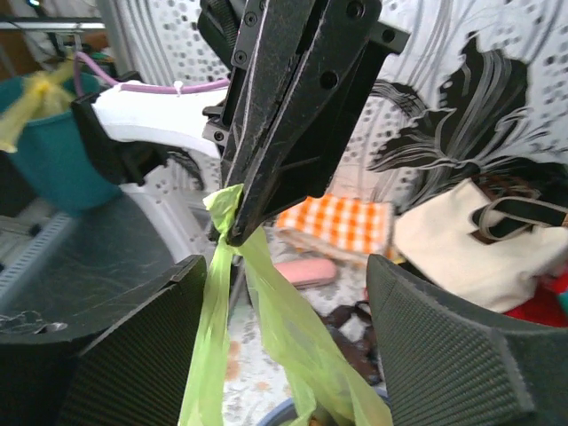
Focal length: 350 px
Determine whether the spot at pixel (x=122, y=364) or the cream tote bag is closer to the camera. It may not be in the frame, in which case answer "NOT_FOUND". the spot at pixel (x=122, y=364)
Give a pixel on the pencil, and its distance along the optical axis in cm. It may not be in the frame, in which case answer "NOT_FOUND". NOT_FOUND
